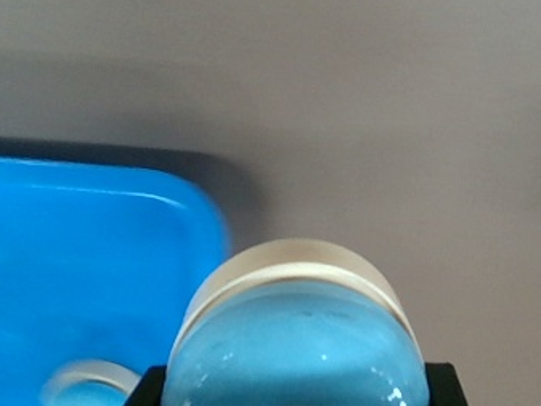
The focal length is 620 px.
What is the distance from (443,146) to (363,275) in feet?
0.58

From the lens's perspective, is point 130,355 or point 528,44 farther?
point 130,355

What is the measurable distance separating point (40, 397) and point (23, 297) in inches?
2.86

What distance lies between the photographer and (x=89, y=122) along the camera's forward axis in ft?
1.06

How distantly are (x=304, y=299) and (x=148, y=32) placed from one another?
8.16 inches

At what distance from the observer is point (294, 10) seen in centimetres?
28.3

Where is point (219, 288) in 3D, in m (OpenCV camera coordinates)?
(-0.011, 0.019, 0.144)

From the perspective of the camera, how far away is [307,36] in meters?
0.29

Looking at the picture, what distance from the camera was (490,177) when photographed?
0.993 feet

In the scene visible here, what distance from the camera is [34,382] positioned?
0.40 metres

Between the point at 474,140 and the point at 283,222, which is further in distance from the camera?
the point at 283,222

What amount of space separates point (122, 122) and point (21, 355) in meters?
0.17

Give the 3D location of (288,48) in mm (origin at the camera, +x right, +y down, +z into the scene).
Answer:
(9, -73, 292)

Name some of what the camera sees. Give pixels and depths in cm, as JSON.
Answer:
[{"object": "blue bell", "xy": [297, 395], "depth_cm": 12.2}]

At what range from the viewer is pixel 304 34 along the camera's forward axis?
0.29 meters

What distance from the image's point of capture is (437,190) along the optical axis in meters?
0.31

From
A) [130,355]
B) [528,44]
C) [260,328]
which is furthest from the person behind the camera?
[130,355]

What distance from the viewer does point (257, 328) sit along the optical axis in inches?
5.02
